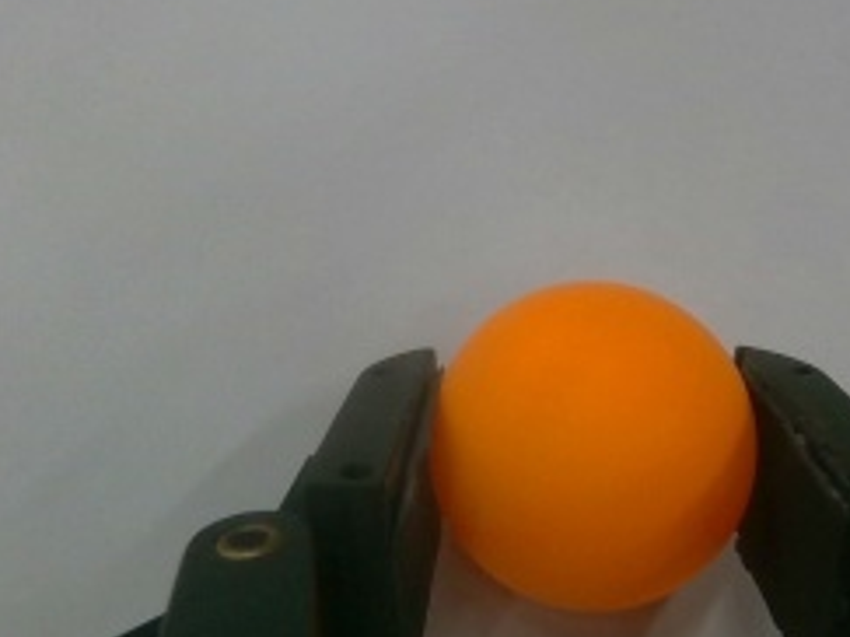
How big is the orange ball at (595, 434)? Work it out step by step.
True size ≈ 3.2 cm
Opposite edges: (571, 608), (617, 286)
Size in pixels = √((617 - 571)² + (608 - 286)²) = 325 px
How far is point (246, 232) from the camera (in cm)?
13.4
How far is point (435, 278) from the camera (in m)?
0.133
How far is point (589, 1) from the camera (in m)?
0.181
